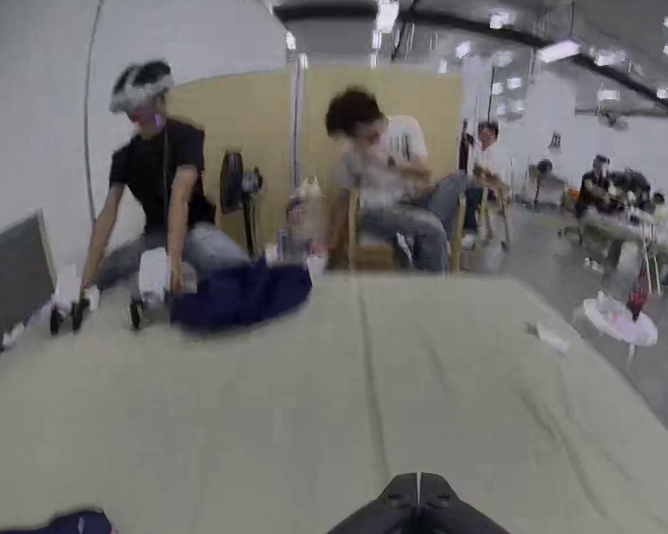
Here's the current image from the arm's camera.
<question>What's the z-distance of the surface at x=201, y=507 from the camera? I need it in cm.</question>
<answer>35.3 centimeters.</answer>
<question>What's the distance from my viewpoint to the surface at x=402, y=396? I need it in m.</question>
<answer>0.545 meters.</answer>
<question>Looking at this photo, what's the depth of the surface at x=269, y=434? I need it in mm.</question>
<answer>483 millimeters.</answer>
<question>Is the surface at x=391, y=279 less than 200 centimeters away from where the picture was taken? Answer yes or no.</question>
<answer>Yes.</answer>
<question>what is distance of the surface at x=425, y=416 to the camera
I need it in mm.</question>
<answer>493 millimeters.</answer>
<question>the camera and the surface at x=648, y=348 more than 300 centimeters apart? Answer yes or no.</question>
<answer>No.</answer>
